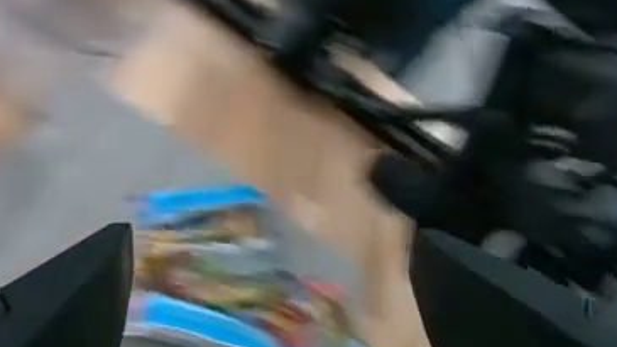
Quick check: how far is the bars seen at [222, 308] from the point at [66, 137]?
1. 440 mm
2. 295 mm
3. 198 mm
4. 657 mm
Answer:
3
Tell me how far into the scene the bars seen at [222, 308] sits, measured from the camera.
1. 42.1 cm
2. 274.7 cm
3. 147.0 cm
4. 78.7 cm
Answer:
1
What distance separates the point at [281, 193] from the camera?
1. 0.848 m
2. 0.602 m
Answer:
2
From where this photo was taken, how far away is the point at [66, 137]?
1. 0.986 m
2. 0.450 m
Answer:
2
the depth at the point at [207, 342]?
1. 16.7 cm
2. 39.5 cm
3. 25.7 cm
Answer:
2
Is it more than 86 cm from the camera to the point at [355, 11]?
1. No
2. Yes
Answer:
1
